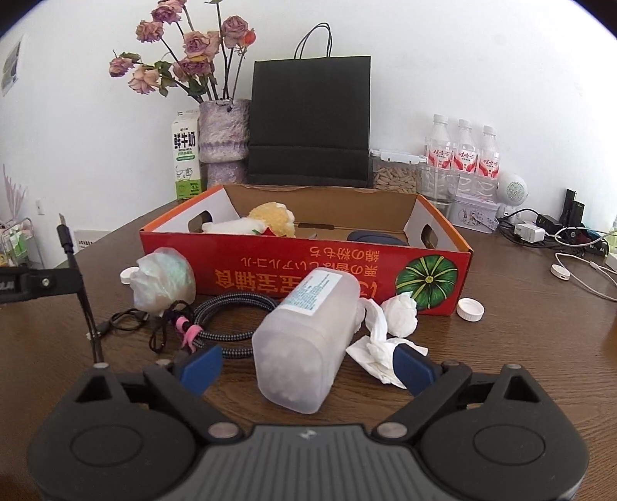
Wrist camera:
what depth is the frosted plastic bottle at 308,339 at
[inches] The frosted plastic bottle at 308,339 sits about 5.7 in away.
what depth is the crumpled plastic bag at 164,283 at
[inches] The crumpled plastic bag at 164,283 sits about 8.9 in away.
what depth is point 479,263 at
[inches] Point 479,263 sits about 14.9 in away.
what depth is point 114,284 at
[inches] Point 114,284 sits about 12.0 in away.
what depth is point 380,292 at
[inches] Point 380,292 sits about 10.2 in away.
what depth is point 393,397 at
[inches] Point 393,397 sits about 7.2 in away.
